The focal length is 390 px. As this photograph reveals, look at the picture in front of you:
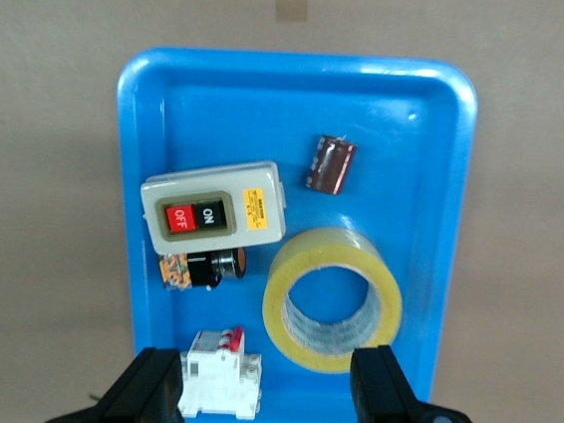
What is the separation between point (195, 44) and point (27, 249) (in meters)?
0.234

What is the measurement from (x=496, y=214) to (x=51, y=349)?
43.2cm

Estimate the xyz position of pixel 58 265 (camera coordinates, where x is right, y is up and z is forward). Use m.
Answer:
(-0.203, -0.049, 0.351)

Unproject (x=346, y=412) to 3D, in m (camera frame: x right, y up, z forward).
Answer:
(0.061, -0.192, 0.359)

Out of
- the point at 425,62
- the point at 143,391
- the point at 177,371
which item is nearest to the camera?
the point at 143,391

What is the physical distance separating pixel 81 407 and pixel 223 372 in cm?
17.4

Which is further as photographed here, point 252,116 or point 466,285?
point 466,285

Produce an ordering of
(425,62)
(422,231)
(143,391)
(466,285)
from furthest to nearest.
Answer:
(466,285), (422,231), (425,62), (143,391)

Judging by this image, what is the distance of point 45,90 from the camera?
0.314 m

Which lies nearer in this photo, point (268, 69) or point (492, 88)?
point (268, 69)

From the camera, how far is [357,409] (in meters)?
0.127

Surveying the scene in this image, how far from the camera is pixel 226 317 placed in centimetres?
35.8

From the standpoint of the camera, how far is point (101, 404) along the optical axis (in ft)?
0.385

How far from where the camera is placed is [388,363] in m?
0.136

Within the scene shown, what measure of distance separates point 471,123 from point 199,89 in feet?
0.686

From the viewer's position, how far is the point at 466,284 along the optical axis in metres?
0.344

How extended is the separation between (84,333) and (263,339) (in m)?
0.171

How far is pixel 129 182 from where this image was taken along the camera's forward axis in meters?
0.298

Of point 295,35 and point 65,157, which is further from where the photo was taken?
point 65,157

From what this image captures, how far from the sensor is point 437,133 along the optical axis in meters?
0.299

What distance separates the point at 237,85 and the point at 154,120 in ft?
0.232

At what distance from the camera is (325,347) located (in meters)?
0.322

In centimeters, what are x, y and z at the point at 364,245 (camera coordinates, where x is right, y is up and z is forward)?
(6.6, -2.7, 30.9)
